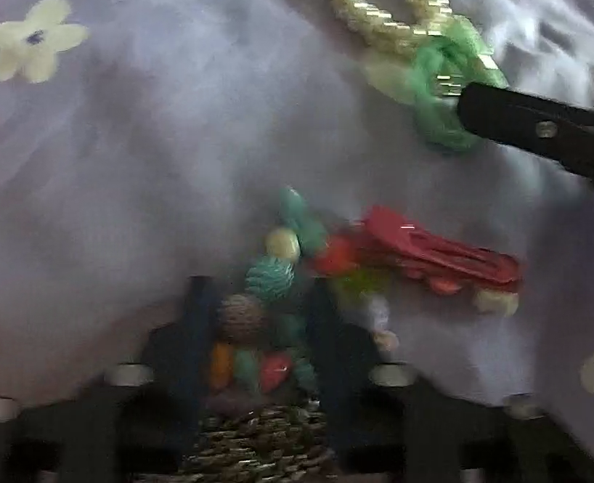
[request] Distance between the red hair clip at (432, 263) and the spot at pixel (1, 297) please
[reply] 129mm
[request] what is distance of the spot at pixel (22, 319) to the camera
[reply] 109mm
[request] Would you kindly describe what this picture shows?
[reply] A dark gripper reaches over a pale purplish cloth with colourful beads, a red clip, a green loop and shiny gold-toned beaded items on it.
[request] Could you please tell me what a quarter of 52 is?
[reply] Thirteen
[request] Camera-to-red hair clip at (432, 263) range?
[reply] 133mm
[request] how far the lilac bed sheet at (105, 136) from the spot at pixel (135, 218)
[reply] 31mm
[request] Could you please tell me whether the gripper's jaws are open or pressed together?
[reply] The gripper's two dark jaws are open, with a gap between them.
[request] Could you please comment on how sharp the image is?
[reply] The image is rather blurry, with soft edges on many of the objects.
